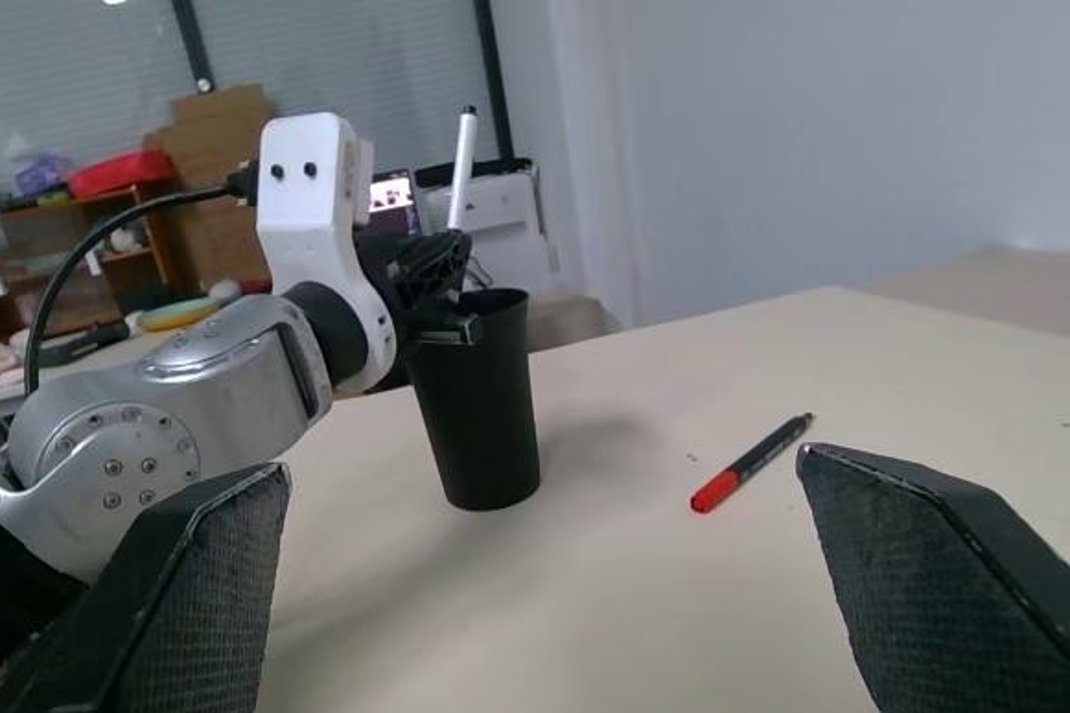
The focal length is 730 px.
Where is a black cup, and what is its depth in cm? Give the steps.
Position in the image: (470, 387)
Opposite edges: (419, 405), (532, 397)
Apparent size = √((532 − 419)² + (405 − 397)²) = 113 px
True size ≈ 6.2 cm
Depth = focal length × true size ÷ apparent size = 730 × 6.2 ÷ 113 = 40.1 cm
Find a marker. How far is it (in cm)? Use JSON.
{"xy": [781, 441], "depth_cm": 40.9}
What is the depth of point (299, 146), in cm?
29.5
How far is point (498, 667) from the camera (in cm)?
28.8
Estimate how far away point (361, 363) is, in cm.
30.9
